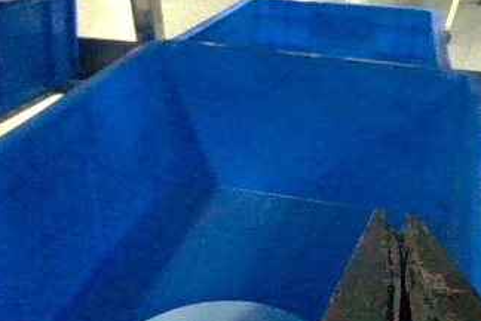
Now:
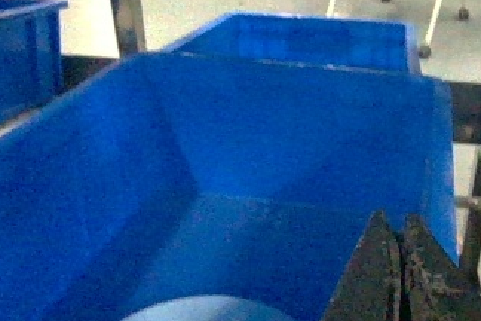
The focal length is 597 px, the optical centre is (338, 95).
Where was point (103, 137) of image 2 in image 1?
[117, 130]
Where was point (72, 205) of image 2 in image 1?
[85, 202]
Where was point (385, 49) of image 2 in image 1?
[409, 38]
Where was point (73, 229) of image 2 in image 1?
[86, 226]
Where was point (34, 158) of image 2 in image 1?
[45, 154]
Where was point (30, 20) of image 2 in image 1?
[46, 1]
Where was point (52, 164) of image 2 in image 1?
[64, 159]
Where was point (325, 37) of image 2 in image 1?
[347, 23]
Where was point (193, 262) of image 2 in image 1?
[210, 261]
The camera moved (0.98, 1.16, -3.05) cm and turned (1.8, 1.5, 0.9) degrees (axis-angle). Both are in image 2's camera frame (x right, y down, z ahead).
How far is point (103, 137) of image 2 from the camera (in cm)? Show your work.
In image 1: (117, 130)
Lens distortion: small
With the camera's turn undone = (117, 130) rotated by (-1.8, -1.5, -0.9) degrees = (99, 153)
Shift in y = 153 - 137 = 16 px
Pixels from centre = 153 - 95 = 58 px
Depth = (focal length * move down - pixels from centre * move ahead) / shift = (597 * 1.16 - 58 * (-3.05)) / 16 = (692.52 - (-176.9)) / 16 = 869.42 / 16 = 54.3 cm
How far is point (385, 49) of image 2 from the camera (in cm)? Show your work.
In image 1: (409, 38)
Lens distortion: small
With the camera's turn undone = (409, 38) rotated by (-1.8, -1.5, -0.9) degrees = (392, 56)
Shift in x = 392 - 385 = 7 px, too small to triangulate
Estimated depth ≈ 107.3 cm
